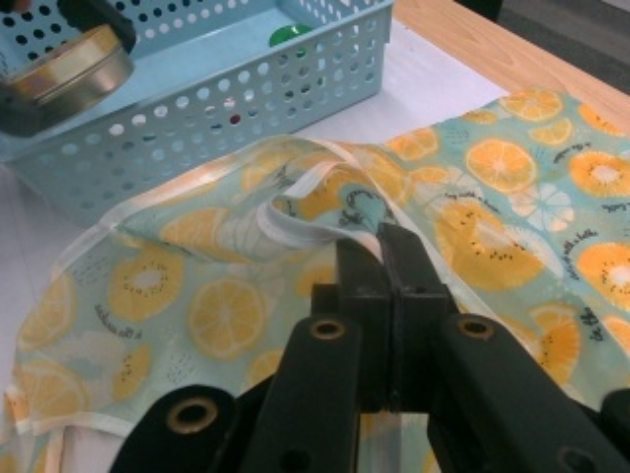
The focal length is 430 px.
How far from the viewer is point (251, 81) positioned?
11.64 inches

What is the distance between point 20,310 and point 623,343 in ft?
1.196

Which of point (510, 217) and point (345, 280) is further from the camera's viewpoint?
point (510, 217)

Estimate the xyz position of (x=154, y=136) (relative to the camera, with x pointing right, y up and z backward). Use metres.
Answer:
(-0.106, 0.066, -0.290)

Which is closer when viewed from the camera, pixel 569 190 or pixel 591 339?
pixel 591 339

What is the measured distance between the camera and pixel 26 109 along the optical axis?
194mm

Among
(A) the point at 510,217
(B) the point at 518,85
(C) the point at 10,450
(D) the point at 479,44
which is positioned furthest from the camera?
(D) the point at 479,44

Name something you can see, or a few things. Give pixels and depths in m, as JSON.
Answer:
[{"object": "bag", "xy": [528, 227], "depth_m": 0.271}, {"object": "basket", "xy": [215, 109], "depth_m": 0.298}]

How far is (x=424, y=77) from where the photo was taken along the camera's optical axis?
0.380m

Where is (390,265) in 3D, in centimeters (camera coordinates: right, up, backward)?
(1.6, -0.6, -9.2)

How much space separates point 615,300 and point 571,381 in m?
0.062

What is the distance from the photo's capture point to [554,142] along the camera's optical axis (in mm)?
310

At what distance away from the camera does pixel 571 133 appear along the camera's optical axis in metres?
0.311

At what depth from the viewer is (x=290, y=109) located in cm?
33.5

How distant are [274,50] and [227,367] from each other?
8.02 inches

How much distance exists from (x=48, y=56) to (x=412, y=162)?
227 mm

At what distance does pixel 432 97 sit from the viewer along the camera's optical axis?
14.34 inches

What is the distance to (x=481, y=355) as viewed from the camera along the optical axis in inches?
2.52
